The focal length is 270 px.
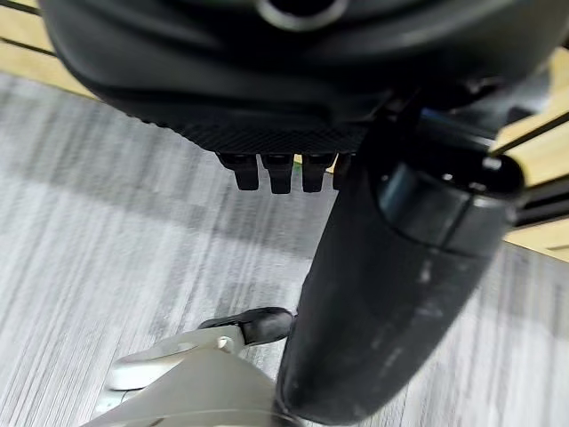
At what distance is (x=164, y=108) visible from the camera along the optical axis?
5.8 centimetres

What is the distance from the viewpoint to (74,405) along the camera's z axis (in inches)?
20.26

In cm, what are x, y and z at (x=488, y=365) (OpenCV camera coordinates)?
(46.1, 33.9, 66.0)

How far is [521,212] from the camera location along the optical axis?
507 mm

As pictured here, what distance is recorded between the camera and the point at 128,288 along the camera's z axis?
0.552 meters

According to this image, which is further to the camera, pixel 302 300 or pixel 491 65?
pixel 302 300

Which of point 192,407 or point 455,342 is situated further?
point 455,342

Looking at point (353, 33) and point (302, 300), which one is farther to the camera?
point (302, 300)

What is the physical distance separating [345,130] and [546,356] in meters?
0.943

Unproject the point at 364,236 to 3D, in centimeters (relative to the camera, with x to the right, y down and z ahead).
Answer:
(1.3, 0.2, 5.4)

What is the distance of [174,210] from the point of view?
0.580m

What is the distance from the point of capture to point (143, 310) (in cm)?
54.9

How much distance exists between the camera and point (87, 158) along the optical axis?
0.569 metres

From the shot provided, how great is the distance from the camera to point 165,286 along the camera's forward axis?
1.836 ft

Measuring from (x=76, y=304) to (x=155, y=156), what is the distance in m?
0.343

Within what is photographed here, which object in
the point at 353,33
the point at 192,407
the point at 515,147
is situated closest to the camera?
the point at 353,33

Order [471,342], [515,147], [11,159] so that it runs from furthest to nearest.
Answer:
[471,342]
[11,159]
[515,147]

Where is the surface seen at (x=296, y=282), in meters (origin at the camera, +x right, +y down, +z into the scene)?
(-0.007, 0.124, 0.594)

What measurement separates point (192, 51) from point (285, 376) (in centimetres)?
9.3

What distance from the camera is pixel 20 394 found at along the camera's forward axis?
1.656 ft

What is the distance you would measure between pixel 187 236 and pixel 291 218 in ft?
0.752

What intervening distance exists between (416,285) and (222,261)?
56.3 centimetres

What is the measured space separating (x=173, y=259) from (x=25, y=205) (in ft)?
1.056
